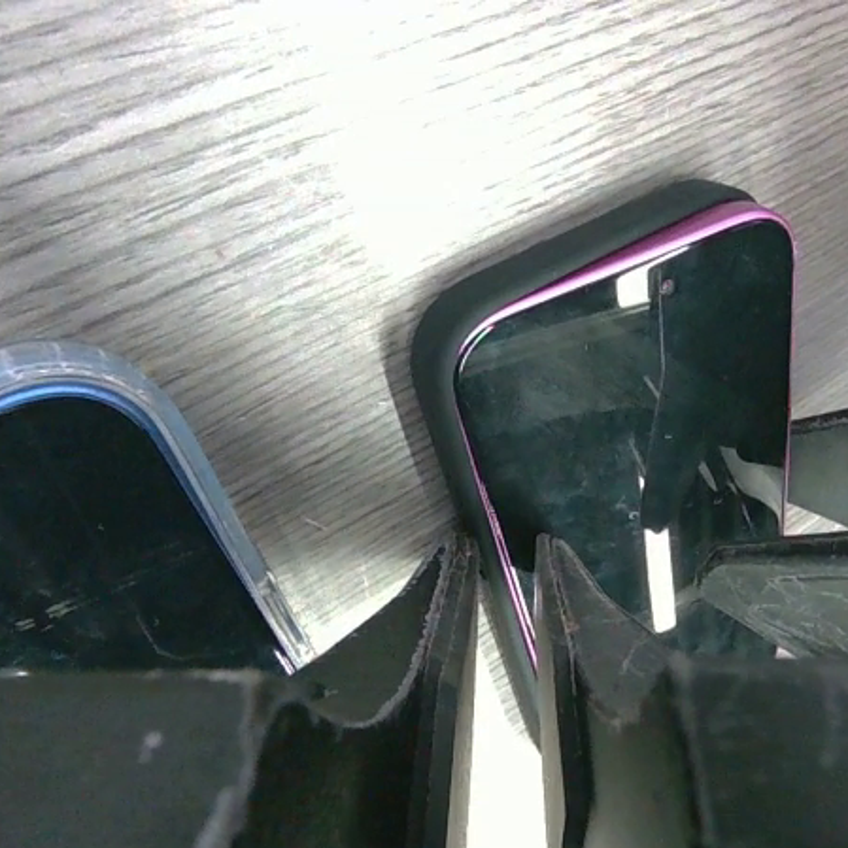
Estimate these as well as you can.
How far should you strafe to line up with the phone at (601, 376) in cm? Estimate: 1.8 cm to the right.
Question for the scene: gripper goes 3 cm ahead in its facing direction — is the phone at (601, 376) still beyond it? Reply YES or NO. NO.
